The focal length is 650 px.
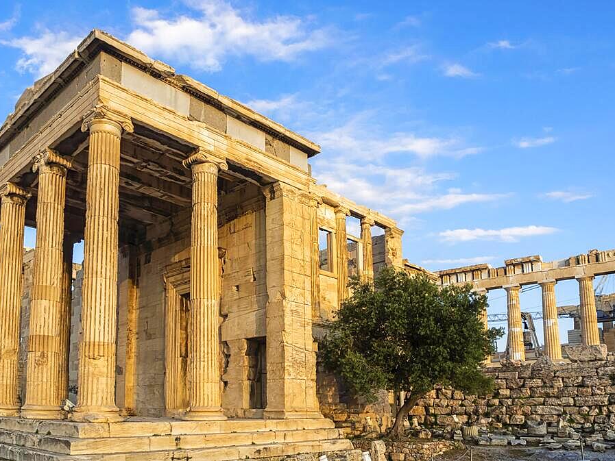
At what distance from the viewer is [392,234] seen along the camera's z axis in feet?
102

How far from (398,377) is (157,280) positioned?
867 cm

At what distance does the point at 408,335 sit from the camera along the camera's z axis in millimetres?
17813

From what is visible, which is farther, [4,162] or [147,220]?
[147,220]

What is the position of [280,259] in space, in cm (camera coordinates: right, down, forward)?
(-71, 76, 1701)

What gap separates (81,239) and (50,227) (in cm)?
781

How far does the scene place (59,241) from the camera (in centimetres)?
1495

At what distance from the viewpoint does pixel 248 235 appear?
61.0ft

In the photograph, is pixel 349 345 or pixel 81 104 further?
pixel 349 345

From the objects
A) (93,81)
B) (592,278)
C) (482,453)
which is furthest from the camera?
(592,278)

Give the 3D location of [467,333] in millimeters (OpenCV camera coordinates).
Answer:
(4320, 2770, 17401)

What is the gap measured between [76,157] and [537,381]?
49.1 ft

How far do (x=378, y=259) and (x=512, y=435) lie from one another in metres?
14.4

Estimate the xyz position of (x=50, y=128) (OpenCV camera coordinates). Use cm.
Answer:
(-622, -247, 1557)

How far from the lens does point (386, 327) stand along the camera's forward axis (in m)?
17.8

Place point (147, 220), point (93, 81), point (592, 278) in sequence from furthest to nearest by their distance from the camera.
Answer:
point (592, 278) > point (147, 220) > point (93, 81)

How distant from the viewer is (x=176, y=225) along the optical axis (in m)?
21.0

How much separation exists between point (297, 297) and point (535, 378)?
27.7 ft

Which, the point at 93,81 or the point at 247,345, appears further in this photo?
the point at 247,345

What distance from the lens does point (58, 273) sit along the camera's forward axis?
14748mm

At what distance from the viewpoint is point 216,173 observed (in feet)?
52.3

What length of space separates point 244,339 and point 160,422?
514cm

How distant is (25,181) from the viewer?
1741 centimetres
